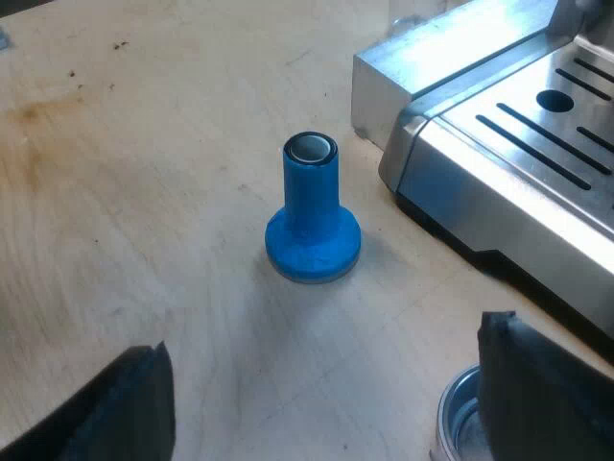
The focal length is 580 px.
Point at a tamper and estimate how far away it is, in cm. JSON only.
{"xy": [311, 226], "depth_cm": 28.3}
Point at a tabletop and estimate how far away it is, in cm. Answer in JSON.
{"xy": [115, 173], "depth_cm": 35.7}
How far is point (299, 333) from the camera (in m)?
0.281
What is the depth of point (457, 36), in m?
0.354
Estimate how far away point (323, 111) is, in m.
0.393
